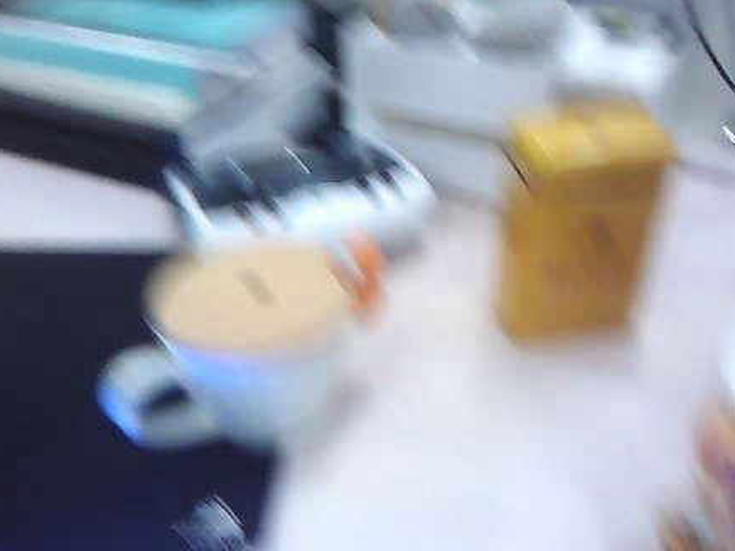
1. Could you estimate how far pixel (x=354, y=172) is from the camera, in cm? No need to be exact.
Somewhere near 56 cm.
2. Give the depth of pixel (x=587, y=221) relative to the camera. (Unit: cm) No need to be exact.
That's 44 cm.
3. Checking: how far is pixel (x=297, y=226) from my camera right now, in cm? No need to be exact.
That's 50 cm.
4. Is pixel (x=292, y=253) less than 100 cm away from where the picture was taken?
yep
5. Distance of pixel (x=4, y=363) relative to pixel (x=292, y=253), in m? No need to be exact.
That's roughly 0.20 m.
